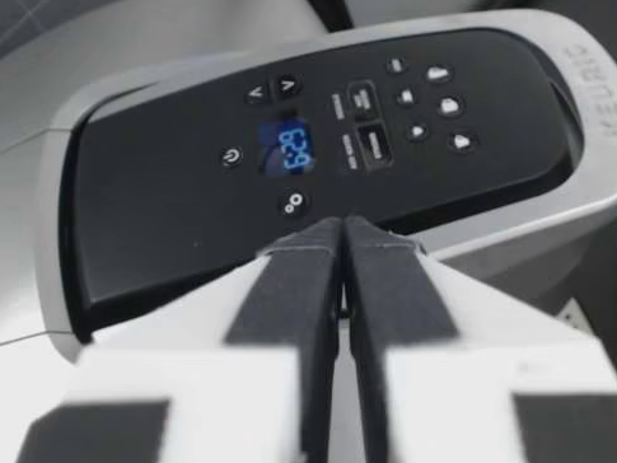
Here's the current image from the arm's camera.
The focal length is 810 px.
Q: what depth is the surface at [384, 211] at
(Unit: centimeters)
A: The camera is 26.1 cm from the surface at [384, 211].
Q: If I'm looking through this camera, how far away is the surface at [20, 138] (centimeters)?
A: Depth: 32.8 cm.
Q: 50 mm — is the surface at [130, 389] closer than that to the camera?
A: No
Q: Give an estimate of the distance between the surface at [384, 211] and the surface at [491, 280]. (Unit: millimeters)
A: Close to 47 mm.
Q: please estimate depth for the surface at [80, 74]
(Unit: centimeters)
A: 33.8 cm from the camera.
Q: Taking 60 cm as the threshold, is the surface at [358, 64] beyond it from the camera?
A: No
